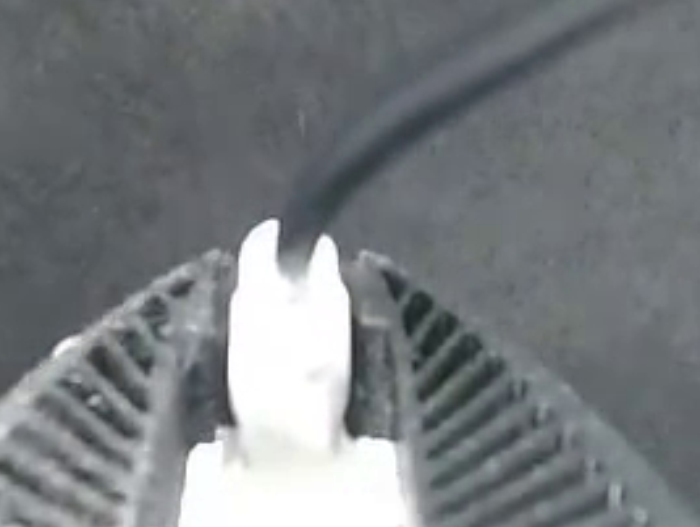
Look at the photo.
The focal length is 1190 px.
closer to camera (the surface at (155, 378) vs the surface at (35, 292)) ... surface at (155, 378)
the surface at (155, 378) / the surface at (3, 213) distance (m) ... 0.092
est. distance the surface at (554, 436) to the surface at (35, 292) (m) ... 0.111
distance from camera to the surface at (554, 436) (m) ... 0.103
